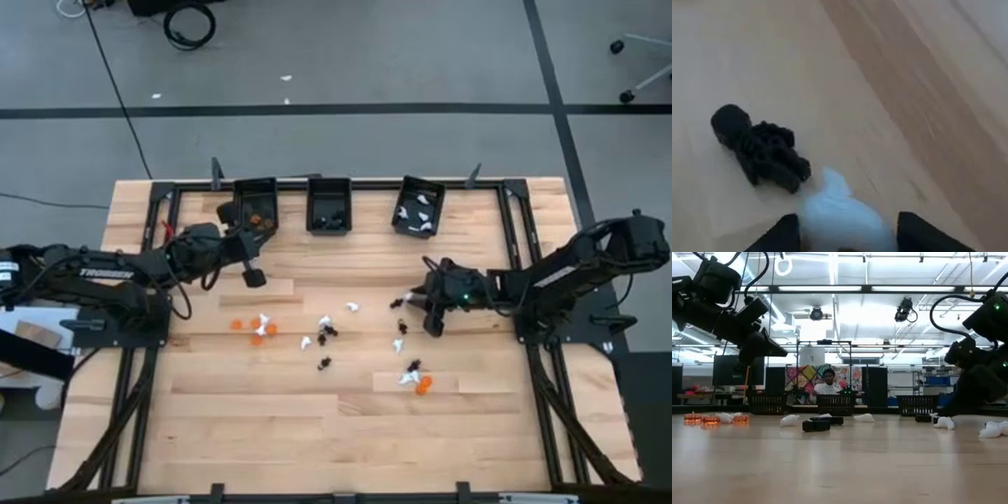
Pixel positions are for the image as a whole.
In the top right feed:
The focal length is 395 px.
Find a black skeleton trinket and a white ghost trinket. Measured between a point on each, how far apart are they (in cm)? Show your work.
Black skeleton trinket: pixel (763, 147), depth ~ 11.7 cm
White ghost trinket: pixel (841, 228), depth ~ 10.4 cm
Offset in the image plane ~ 3.1 cm
Depth offset = 11.7 - 10.4 = 1.3 cm
Total distance = sqrt(offset in the image plane**2 + depth offset**2) = sqrt(3.1**2 + 1.3**2) = 3.4 cm
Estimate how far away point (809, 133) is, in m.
0.129
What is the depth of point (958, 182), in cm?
11.8
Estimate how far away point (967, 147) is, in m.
0.123
